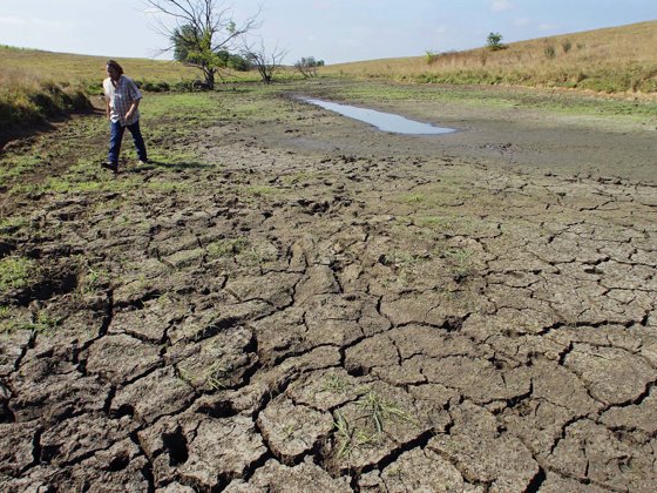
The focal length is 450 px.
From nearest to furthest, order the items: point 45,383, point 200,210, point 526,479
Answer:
point 526,479 < point 45,383 < point 200,210

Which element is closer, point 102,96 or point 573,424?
point 573,424

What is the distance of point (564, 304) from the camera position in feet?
9.39

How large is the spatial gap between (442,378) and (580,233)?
2.53 metres

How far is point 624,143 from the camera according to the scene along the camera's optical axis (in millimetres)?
7904

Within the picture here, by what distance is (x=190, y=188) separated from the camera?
18.1ft

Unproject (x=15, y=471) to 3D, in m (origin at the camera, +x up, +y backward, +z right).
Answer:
(-0.87, -1.81, -1.21)

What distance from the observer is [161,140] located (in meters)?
8.90

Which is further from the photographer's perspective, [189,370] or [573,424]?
[189,370]

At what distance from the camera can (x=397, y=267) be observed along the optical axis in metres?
3.43

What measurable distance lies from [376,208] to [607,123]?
805 cm

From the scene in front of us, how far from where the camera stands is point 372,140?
8.82m

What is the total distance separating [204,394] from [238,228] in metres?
2.24

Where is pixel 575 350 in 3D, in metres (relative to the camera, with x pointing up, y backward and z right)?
(-0.57, -2.44, 1.35)

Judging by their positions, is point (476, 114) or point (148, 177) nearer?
point (148, 177)

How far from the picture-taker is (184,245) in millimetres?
3848

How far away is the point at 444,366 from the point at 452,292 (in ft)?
2.70

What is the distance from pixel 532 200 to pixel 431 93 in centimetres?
1503

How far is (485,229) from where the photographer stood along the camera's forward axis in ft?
13.4

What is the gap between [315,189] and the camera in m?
5.47

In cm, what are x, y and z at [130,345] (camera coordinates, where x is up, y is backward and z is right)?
(-55, -257, -110)

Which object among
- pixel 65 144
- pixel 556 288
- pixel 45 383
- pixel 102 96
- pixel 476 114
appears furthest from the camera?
pixel 102 96

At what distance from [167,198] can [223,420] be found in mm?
3554
